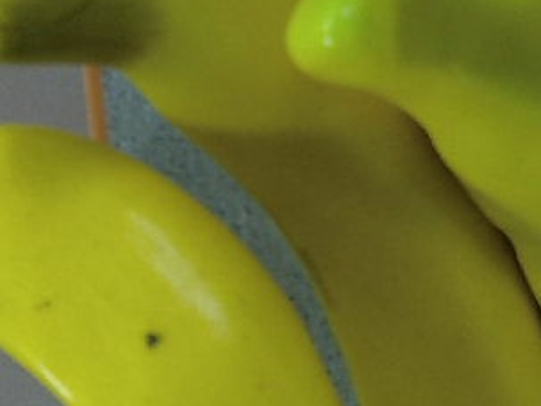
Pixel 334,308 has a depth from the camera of 141 mm.
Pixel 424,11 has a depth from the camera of 106 mm.
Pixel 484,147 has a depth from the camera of 119 mm.
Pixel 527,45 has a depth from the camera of 111 mm.
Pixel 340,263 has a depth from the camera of 137 mm.
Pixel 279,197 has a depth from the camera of 133 mm.
